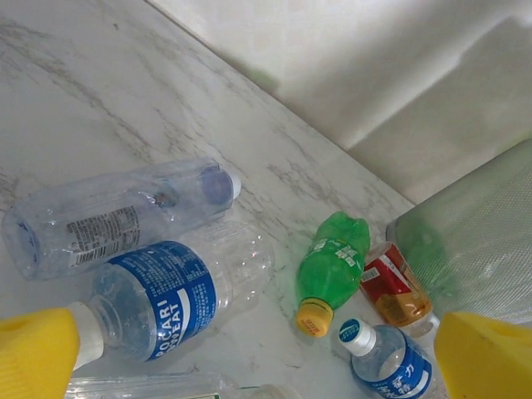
Would moving right or moving left take the gripper away from the green bottle at (331, 265)?
left
Should a helper move the red-labelled bottle at (395, 288) left or right, as seen here, to put it in line with the gripper?
left
right or left: where does the red-labelled bottle at (395, 288) have to go to get to the blue-labelled bottle at (157, 297)?
left
